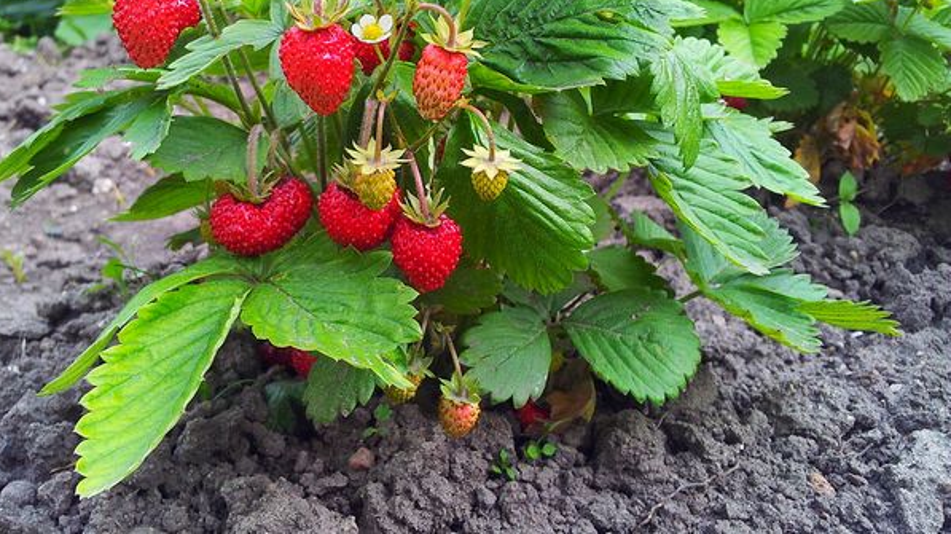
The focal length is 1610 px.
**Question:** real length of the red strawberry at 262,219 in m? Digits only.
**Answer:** 0.023

